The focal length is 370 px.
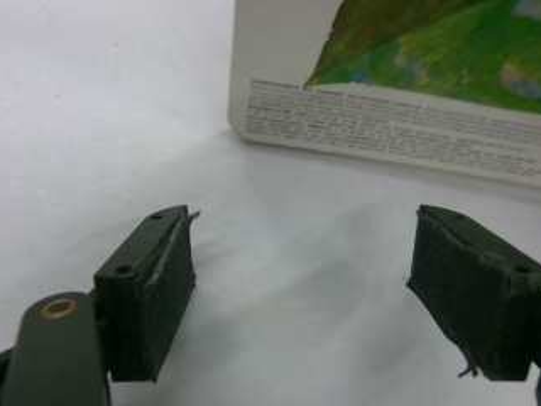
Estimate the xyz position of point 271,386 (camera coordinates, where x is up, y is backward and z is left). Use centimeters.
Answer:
(-5.0, -10.1, 0.0)

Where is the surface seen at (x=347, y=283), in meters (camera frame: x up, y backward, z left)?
(-0.027, -0.121, -0.025)

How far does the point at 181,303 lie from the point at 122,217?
1.76 inches

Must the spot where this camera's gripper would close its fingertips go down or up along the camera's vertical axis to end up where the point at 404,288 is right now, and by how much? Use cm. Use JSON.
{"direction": "down", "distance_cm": 2.2}

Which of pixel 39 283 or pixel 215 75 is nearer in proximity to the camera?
pixel 39 283

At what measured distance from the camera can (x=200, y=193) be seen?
0.13 metres

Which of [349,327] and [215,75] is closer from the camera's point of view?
[349,327]

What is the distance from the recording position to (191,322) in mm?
105

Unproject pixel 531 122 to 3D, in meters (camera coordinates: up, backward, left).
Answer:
(0.027, -0.122, -0.088)

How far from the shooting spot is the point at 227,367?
10.1 centimetres

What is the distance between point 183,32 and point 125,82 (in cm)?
4.1

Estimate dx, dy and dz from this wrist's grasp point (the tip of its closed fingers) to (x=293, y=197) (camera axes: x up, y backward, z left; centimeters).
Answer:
(1.0, -2.1, 0.2)

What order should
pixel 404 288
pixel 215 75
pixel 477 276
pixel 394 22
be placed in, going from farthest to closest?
pixel 215 75
pixel 404 288
pixel 394 22
pixel 477 276

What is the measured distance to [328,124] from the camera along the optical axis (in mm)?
132

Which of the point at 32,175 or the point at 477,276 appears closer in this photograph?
the point at 477,276

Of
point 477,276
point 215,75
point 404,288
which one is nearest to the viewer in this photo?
point 477,276

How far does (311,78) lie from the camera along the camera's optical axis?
0.12m

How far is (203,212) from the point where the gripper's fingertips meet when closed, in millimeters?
35

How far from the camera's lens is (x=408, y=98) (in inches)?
4.72

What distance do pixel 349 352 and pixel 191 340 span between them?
47 mm

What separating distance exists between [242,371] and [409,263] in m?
0.07

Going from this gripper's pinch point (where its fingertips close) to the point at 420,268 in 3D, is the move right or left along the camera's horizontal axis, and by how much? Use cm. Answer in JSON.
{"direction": "right", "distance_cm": 2.8}

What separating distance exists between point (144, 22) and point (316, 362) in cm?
15.7

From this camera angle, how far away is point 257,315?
0.360 ft

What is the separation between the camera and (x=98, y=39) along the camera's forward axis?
0.506ft

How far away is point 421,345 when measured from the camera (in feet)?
0.38

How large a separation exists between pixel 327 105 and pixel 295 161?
0.087ft
